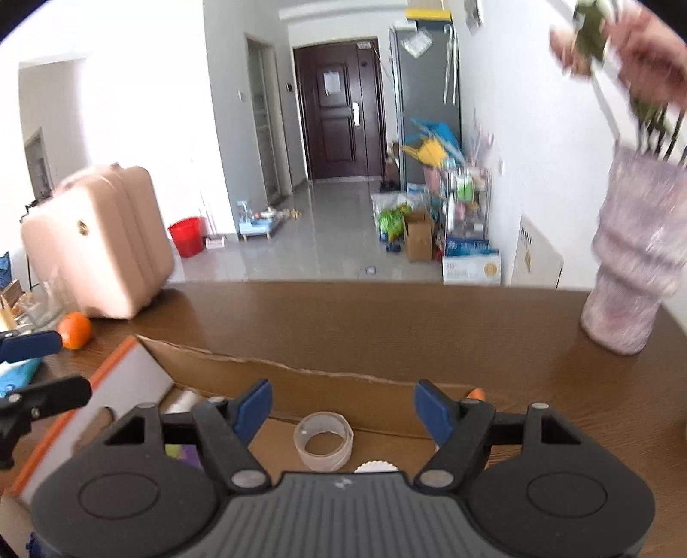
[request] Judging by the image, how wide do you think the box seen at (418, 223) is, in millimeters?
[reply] 188 millimeters
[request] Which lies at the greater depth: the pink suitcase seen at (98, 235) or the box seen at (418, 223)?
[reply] the box
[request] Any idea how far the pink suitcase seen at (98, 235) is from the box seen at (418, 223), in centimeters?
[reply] 197.3 centimeters
